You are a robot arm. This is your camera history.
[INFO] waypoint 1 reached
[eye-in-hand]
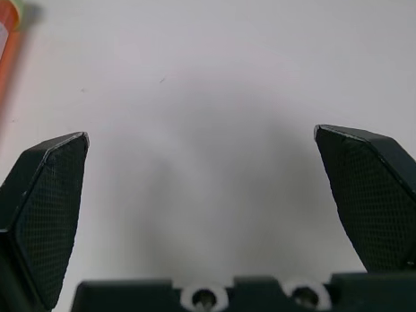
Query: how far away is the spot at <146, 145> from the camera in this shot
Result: about 6.5 inches
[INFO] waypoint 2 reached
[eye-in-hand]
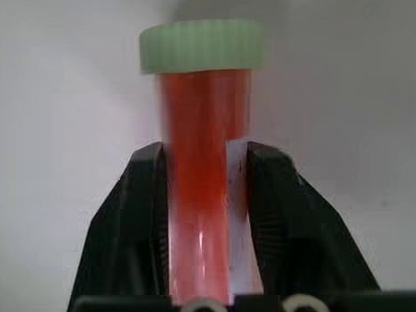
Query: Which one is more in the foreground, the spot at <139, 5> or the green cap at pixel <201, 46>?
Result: the green cap at pixel <201, 46>
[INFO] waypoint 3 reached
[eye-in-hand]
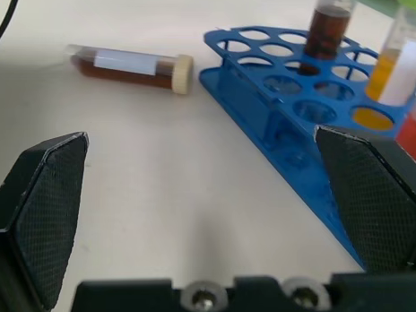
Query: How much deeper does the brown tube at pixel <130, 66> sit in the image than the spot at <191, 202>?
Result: about 3.0 inches
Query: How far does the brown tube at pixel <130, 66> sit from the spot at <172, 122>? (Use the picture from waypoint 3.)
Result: about 2.6 inches
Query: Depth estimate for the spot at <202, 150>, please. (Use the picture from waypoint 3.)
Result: about 10.1 inches
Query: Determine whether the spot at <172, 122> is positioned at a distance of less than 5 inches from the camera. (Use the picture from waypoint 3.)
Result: no
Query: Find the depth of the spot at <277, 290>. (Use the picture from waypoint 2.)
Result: about 2.9 inches
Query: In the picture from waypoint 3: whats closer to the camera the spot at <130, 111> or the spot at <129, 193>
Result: the spot at <129, 193>
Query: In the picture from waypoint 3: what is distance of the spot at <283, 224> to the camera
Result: about 8.4 inches
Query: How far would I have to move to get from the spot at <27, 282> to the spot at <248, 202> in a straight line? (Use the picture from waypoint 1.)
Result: about 4.1 inches
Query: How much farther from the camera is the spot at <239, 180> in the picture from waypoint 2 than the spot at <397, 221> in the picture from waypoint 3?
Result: 0.9 inches
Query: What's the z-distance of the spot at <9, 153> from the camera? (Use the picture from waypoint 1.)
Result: about 6.4 inches
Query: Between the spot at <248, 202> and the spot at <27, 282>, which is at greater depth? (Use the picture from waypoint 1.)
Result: the spot at <248, 202>
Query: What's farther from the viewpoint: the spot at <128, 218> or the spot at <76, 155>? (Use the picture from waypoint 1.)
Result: the spot at <128, 218>
